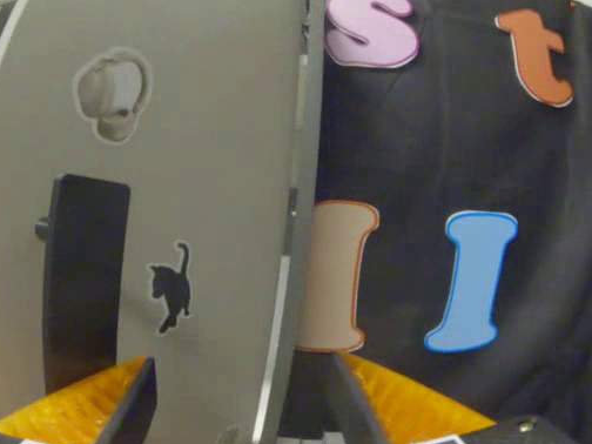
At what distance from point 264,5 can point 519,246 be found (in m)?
0.67

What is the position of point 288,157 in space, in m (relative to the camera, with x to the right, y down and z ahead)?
(-0.006, -0.065, 0.335)

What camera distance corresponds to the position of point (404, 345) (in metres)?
0.69

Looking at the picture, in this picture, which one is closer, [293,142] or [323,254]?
[293,142]

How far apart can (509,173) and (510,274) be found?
0.22 meters

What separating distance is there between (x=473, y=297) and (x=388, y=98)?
1.532 feet

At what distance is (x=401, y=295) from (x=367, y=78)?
470mm

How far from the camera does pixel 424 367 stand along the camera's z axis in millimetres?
691

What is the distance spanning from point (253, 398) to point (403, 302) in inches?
17.17

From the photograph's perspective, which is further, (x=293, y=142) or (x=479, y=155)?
(x=479, y=155)

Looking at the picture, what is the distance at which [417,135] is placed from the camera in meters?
0.67

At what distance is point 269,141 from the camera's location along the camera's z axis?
301 mm

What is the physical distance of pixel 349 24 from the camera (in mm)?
665

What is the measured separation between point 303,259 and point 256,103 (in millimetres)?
157

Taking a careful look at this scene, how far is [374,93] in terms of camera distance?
0.67 metres

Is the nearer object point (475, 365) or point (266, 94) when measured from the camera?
point (266, 94)

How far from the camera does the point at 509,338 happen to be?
2.226ft

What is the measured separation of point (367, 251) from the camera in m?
0.69

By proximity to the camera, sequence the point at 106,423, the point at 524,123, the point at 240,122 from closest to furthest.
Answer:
the point at 106,423
the point at 240,122
the point at 524,123

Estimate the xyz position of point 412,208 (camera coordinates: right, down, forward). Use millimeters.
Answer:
(218, -26, 677)

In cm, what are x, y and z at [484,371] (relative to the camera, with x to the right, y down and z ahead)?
(41.9, 36.5, 68.6)

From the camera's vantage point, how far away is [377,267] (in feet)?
2.25

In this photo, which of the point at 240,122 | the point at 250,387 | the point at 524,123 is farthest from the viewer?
the point at 524,123
